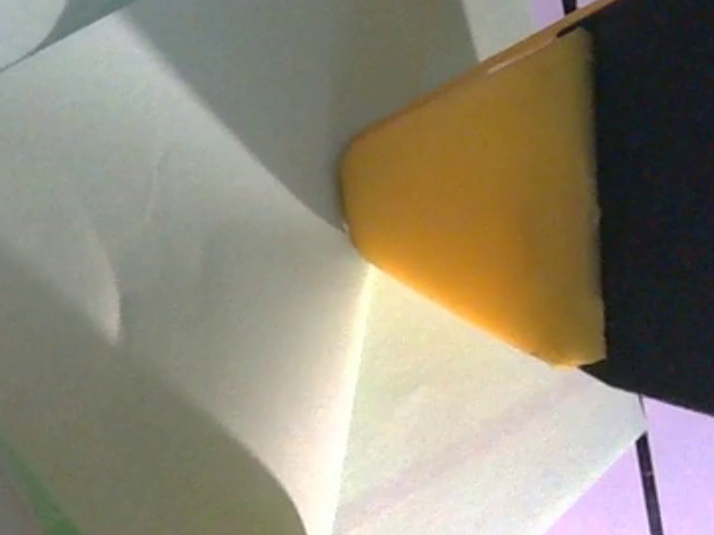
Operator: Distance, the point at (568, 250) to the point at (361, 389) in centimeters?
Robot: 4 cm.
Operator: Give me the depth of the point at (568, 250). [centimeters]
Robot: 8 cm.
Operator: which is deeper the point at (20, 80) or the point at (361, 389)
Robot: The point at (361, 389).
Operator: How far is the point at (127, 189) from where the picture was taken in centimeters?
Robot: 9 cm.
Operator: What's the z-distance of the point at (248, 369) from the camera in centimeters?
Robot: 10 cm.
